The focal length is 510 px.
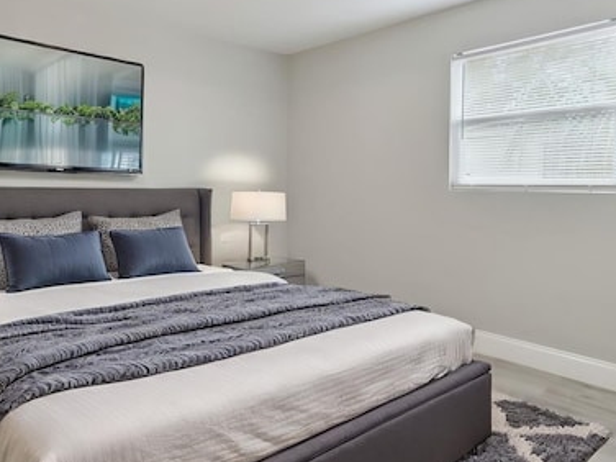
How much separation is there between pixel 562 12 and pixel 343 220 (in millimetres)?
2234

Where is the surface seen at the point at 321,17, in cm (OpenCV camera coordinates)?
(10, -168, 393)

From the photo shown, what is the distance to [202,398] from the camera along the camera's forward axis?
1.47 metres

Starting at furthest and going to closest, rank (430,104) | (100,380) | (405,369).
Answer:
(430,104), (405,369), (100,380)

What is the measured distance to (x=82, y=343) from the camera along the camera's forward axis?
1690 mm

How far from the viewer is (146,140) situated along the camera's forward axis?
3928 millimetres

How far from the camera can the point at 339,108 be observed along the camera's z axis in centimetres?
464

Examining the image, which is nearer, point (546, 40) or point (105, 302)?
point (105, 302)

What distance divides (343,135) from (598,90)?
1.93 metres

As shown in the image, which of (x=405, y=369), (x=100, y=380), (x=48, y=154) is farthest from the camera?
(x=48, y=154)

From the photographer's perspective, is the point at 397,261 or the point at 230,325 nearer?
the point at 230,325

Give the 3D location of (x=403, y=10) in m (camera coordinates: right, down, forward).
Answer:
(0.71, -1.67, 3.88)

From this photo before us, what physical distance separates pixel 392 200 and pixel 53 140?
2688 mm

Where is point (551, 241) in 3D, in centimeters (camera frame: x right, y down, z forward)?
(154, 5, 356)

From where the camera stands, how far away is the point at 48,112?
10.8 feet

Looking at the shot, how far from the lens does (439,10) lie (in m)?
3.92

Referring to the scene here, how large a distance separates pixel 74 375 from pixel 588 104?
3.33 meters

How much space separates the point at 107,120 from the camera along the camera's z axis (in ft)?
11.9

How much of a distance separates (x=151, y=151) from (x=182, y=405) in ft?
9.66

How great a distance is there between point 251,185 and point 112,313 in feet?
9.10

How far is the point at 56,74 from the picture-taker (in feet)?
10.9

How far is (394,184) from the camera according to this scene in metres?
4.31

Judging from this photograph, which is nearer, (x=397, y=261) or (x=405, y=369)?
(x=405, y=369)
